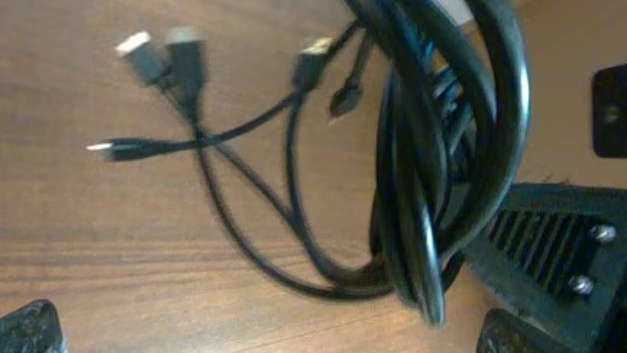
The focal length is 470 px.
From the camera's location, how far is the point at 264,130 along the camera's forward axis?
542 millimetres

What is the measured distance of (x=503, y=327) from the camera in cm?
9.2

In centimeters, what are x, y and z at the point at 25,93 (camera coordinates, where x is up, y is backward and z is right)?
(6.5, -34.9, -22.5)

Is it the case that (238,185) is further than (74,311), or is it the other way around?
(238,185)

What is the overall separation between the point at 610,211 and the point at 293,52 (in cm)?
50.1

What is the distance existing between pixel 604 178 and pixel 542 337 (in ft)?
2.698

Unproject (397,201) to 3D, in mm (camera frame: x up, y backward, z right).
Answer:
(-6, -123, 21)

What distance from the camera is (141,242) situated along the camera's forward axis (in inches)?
15.25

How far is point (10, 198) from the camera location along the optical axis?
321 millimetres

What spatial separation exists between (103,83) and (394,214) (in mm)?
360

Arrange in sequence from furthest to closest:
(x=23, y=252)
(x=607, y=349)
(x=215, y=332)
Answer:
1. (x=215, y=332)
2. (x=23, y=252)
3. (x=607, y=349)

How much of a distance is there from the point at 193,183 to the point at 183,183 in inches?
0.45

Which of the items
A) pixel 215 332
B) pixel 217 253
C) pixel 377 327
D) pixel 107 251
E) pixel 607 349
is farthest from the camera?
pixel 377 327

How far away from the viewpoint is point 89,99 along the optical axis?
389 mm

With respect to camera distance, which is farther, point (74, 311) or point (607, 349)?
point (74, 311)

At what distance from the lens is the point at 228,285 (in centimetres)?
44.1

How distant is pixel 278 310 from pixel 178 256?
0.412 ft

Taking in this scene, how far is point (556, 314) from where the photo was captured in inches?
7.24

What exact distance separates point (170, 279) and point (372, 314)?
0.288 metres

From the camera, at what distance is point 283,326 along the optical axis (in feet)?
1.569

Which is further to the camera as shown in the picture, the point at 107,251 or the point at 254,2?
the point at 254,2

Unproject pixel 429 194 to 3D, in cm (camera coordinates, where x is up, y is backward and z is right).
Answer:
(-0.4, -12.1, 2.9)

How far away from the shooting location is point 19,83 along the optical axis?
34.8 cm
